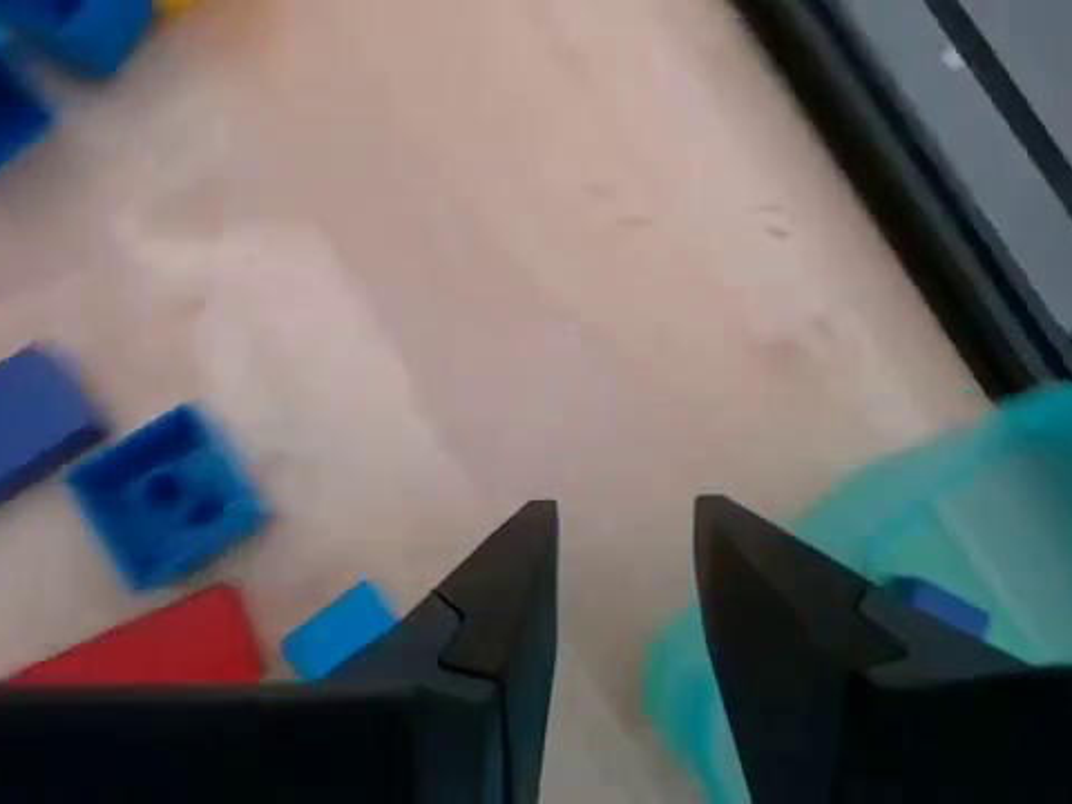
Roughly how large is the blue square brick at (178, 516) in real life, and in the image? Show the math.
True span ≈ 3.3 cm
Endpoints: (128, 436), (206, 561)
Apparent span = √((206 − 128)² + (561 − 436)²) = 147 px
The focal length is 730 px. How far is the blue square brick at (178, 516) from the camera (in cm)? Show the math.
Distance from the camera = focal length × true span / apparent span = 730 × 3.3 / 147 = 16.4 cm
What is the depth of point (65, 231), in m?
0.190
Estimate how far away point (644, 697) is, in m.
0.195
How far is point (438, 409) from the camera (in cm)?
20.0
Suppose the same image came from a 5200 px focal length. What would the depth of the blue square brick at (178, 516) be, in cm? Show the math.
Distance from the camera = focal length × true span / apparent span = 5200 × 3.3 / 147 = 116.7 cm
